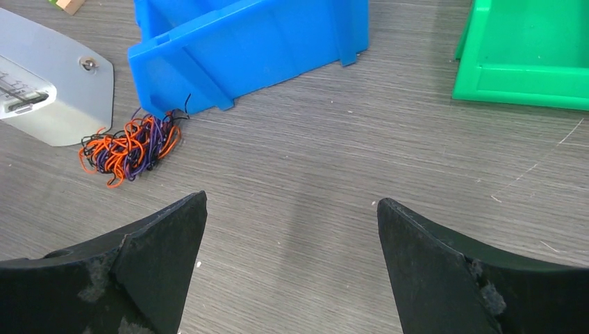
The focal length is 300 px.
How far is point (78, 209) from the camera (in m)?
0.341
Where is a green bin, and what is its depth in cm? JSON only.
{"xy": [522, 51], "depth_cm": 26.3}
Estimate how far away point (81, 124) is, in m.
0.343
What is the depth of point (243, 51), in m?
0.258
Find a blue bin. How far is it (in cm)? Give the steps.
Pixel: (221, 48)
Endpoints: (128, 58), (355, 58)
Size in pixels = 355 - 128 = 227 px
Physical size ~ 20.1 cm
Depth = focal length * physical size / size in pixels = 300 * 20.1 / 227 = 26.6 cm
